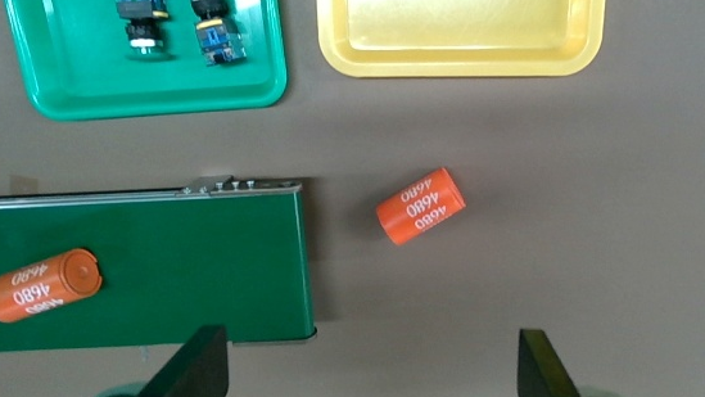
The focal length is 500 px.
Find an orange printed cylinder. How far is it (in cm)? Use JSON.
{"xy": [63, 279], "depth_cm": 44.5}
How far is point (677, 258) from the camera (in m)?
0.54
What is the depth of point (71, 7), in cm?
48.0
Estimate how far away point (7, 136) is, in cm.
50.8
